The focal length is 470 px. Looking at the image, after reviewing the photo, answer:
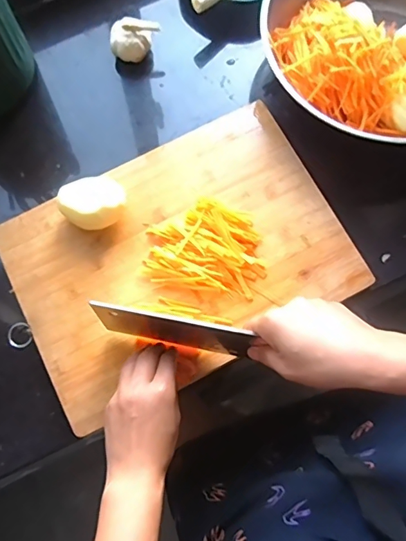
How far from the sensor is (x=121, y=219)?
1.818 ft

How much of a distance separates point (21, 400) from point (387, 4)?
0.688m

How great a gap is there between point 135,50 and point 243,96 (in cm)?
15.2

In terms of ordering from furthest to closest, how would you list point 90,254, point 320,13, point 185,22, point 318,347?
point 185,22 > point 320,13 > point 90,254 > point 318,347

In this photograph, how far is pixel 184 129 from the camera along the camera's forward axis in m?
0.618

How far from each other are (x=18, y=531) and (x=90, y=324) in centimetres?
95.8

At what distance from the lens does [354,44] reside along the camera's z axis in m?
0.573

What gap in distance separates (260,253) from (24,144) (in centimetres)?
35.2

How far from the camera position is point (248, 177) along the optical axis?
57.4 centimetres

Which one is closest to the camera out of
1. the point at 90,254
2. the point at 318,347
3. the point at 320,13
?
the point at 318,347

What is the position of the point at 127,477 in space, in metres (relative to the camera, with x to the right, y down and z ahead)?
(-0.066, 0.181, 0.389)

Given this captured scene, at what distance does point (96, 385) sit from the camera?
0.494 m

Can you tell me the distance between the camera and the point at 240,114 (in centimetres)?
60.0

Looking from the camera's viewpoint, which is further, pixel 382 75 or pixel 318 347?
pixel 382 75

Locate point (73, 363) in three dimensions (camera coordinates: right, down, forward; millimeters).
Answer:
(-144, 104, 503)

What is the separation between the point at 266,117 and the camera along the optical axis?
60.2cm

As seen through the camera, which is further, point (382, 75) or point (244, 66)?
point (244, 66)

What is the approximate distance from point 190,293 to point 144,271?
2.32 inches

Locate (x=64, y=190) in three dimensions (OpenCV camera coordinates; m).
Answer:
(-0.158, -0.090, 0.533)

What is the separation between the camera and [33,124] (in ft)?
2.065

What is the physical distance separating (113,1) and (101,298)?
44.0 cm

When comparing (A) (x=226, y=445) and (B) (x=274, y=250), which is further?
(A) (x=226, y=445)

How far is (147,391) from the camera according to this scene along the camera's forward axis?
1.374ft
